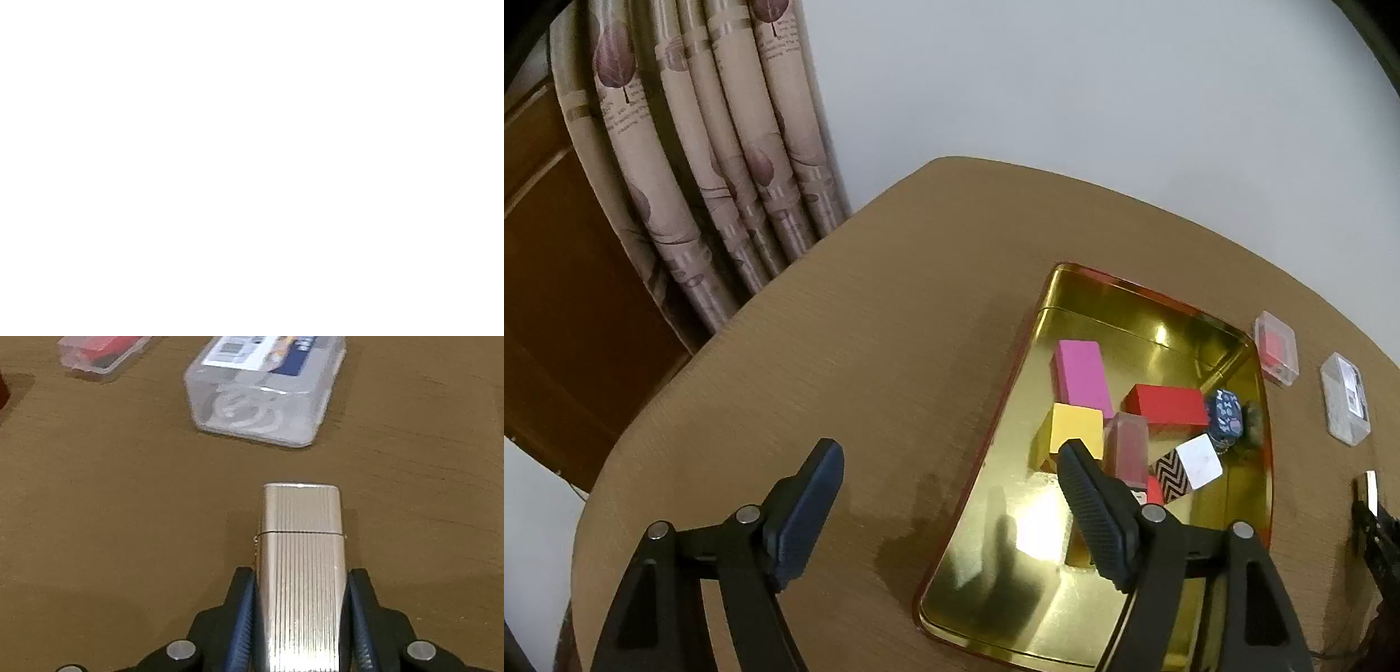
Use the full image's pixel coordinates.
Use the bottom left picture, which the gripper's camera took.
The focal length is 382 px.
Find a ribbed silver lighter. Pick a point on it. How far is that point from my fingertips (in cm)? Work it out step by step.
Where the fingertips would meet: at (308, 574), depth ≈ 12.9 cm
Ribbed silver lighter: at (300, 605), depth ≈ 10.1 cm
Ahead = object depth − fingertip depth = 10.1 − 12.9 = -2.8 cm
Right of the fingertips ≈ -0.2 cm
Down from the fingertips ≈ 0.1 cm
Distance = √(ahead² + right² + down²) = √((-2.8)² + (-0.2)² + 0.1²) = 2.8 cm
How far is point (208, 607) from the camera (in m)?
0.116
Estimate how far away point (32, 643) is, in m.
0.101
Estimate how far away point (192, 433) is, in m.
0.168
